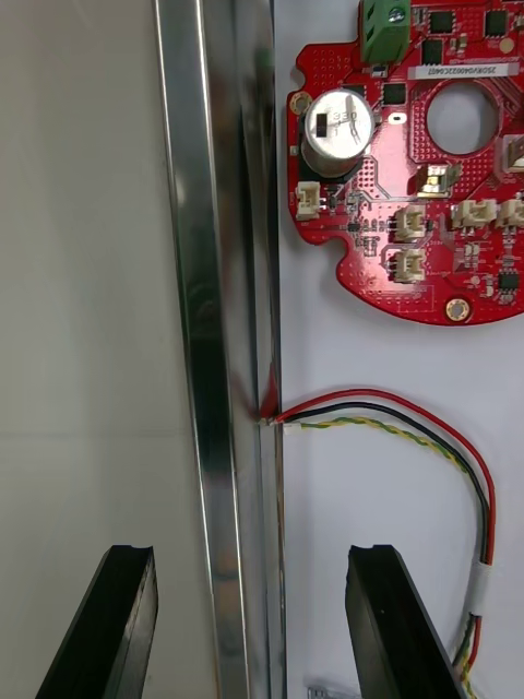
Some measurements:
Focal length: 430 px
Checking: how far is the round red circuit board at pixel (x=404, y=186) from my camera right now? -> 113 millimetres
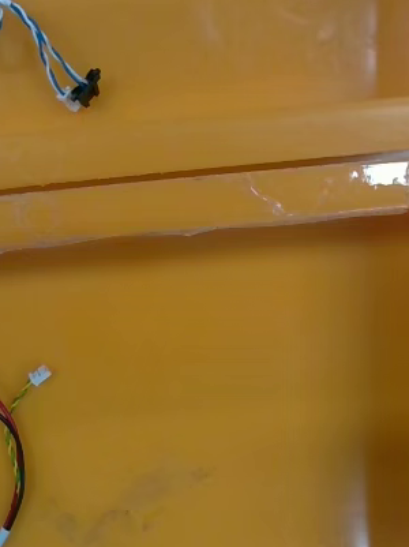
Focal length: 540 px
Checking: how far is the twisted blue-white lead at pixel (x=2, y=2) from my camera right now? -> 198 millimetres
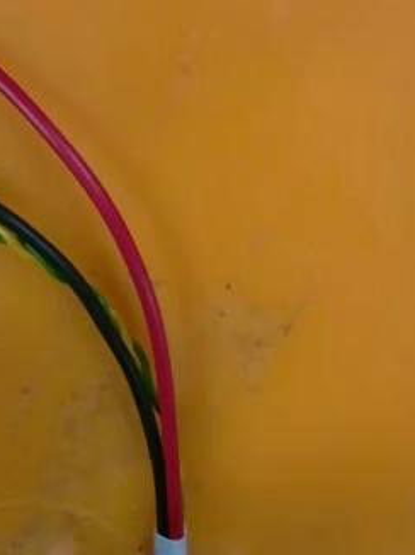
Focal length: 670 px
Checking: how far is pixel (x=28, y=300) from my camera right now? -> 83 millimetres
